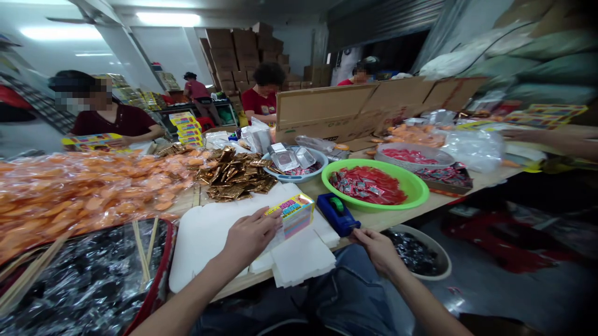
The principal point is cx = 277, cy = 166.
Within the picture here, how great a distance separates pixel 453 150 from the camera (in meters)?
0.691

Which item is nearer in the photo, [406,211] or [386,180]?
[406,211]

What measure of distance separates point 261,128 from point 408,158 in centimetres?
66.7

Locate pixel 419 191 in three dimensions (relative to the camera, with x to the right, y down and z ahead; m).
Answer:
(0.427, 0.098, 0.437)

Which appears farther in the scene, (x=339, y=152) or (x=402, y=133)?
(x=402, y=133)

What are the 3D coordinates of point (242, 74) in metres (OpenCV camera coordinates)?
(-0.767, -2.680, 3.178)

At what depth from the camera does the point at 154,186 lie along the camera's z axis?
1.898ft

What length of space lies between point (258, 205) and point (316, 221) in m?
0.195

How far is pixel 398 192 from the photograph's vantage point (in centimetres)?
50.3

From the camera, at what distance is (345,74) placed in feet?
22.152

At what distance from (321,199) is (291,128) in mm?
402

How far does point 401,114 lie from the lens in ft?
3.022

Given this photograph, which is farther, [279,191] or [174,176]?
[174,176]

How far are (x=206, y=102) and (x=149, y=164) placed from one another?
2.712 meters

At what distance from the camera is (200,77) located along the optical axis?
3527mm

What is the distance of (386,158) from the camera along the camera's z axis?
0.587m

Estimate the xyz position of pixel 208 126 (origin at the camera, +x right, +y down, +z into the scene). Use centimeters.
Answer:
(-155.0, -120.0, 322.5)

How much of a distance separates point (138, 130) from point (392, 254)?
159.4cm

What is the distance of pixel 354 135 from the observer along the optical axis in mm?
901

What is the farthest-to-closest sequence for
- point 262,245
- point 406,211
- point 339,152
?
point 339,152, point 406,211, point 262,245

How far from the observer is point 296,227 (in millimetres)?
365

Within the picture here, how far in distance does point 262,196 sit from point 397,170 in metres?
0.519

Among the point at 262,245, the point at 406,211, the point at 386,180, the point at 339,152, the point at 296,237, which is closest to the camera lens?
the point at 262,245
